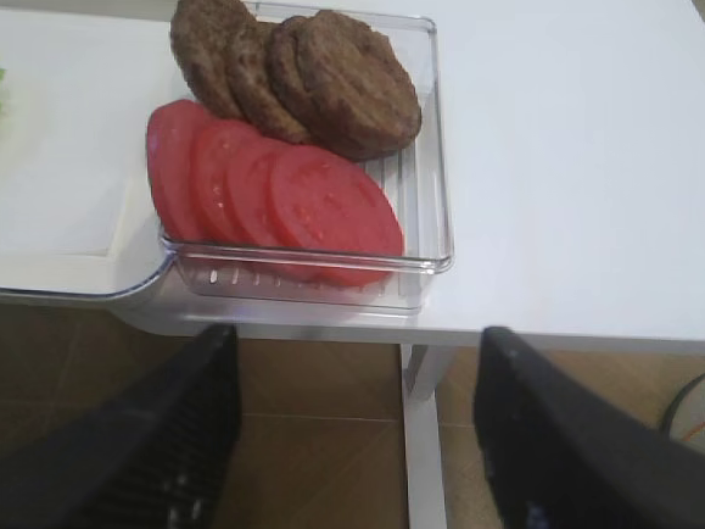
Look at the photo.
Prompt: Please report how much more distance separates the camera from the tomato slices at pixel [274, 191] than from the spot at [522, 360]. Roughly is fine.
Response: Approx. 18 centimetres

Prompt: Please report how much more distance separates the camera from the spot at [371, 191] than from the spot at [683, 446]. Roughly is fine.
Response: Approx. 25 centimetres

Prompt: Please report how much more distance separates the camera from the spot at [70, 330] than from the spot at [17, 235]. Roughly is fine.
Response: Approx. 81 centimetres

